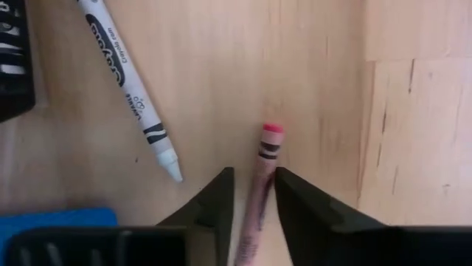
If I nudge the grey-white crayon seen at [97, 15] away from the pink-tipped crayon seen at [273, 133], which way does it travel in the photo, left or right?

Left.

Of the right or left border of the picture, which does the grey-white crayon seen at [97, 15] sit away from?

Right.

